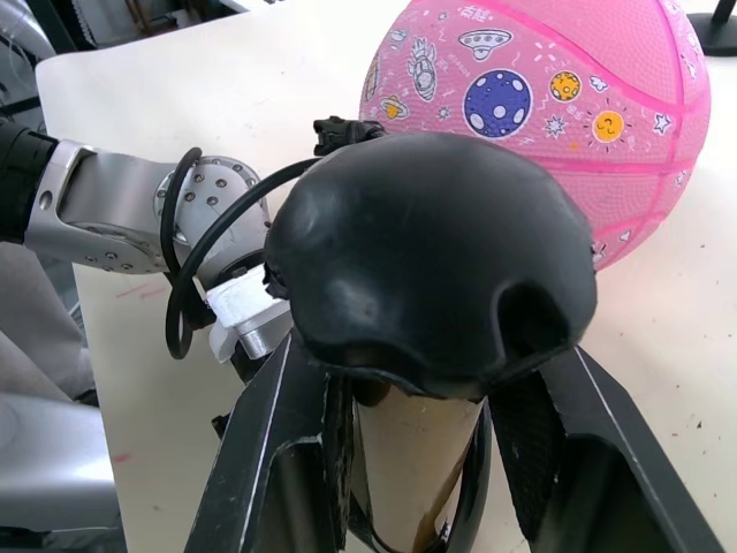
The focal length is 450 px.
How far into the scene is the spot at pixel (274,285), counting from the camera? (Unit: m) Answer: around 0.066 m
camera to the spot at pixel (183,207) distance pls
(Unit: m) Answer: around 0.229 m
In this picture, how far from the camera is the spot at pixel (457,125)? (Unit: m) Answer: around 0.191 m
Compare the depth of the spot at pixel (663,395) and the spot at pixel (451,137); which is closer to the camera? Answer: the spot at pixel (451,137)
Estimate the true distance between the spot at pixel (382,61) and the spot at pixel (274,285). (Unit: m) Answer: around 0.189 m
